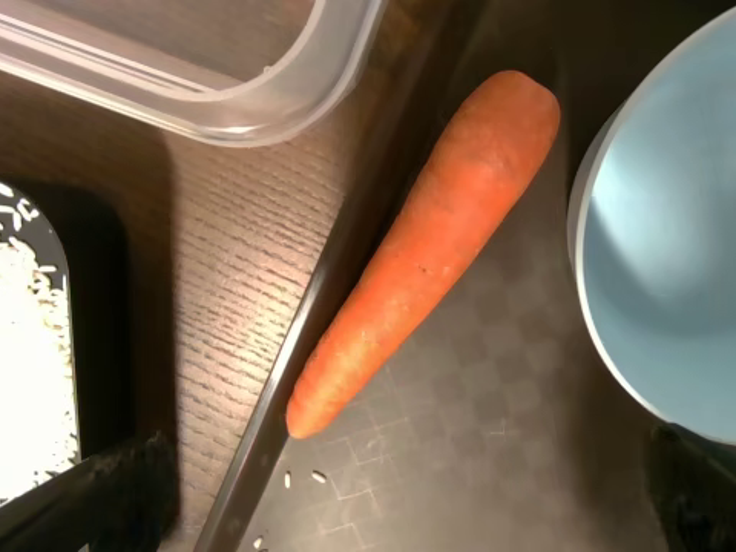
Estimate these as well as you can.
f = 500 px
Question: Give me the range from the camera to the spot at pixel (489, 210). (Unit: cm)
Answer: I'd say 14.0 cm.

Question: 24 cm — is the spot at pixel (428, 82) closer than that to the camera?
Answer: Yes

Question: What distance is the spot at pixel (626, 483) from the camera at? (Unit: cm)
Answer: Roughly 18.9 cm from the viewpoint.

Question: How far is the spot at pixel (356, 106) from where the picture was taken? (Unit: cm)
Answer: It's roughly 16.4 cm from the lens.

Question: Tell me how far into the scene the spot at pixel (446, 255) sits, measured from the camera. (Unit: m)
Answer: 0.145 m, roughly.

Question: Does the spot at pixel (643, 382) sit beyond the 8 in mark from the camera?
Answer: No

